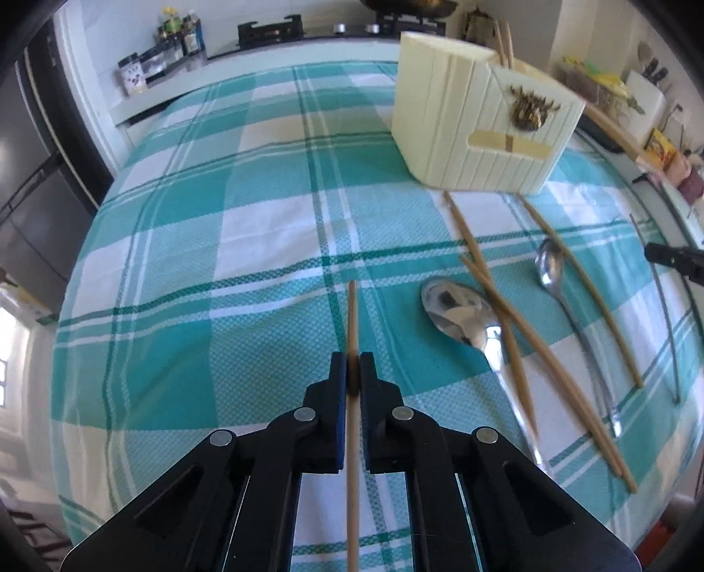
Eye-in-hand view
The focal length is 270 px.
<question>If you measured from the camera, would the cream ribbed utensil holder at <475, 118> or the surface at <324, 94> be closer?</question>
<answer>cream ribbed utensil holder at <475, 118></answer>
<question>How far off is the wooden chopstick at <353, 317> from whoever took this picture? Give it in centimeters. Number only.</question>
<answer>15.4</answer>
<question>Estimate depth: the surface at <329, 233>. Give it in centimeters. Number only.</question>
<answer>19.3</answer>
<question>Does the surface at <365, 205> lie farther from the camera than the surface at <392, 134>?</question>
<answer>No.</answer>
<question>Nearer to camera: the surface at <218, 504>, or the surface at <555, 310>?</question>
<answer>surface at <218, 504></answer>
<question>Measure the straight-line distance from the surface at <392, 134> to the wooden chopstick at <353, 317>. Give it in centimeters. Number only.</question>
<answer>22.2</answer>
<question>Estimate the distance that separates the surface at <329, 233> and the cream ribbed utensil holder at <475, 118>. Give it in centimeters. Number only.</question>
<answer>14.3</answer>
